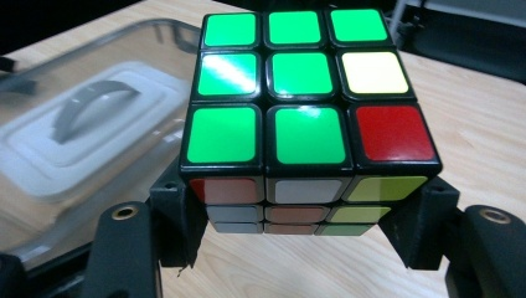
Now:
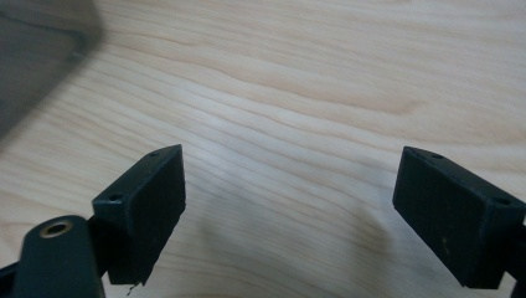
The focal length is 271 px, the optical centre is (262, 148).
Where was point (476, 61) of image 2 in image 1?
hidden
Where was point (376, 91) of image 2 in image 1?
hidden
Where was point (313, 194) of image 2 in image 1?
[346, 271]
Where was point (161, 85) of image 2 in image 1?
hidden
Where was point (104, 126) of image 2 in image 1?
hidden
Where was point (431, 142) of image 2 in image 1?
hidden
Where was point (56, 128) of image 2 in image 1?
hidden
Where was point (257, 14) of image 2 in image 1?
hidden
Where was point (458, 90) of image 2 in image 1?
hidden
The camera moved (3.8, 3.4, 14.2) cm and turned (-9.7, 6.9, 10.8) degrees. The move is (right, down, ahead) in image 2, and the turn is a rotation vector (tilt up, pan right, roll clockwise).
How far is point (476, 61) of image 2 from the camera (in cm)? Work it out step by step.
Same point in image 1: hidden, so can't triangulate
Depth ≈ 15.4 cm
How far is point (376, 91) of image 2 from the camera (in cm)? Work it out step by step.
Same point in image 1: hidden, so can't triangulate
Depth ≈ 14.5 cm
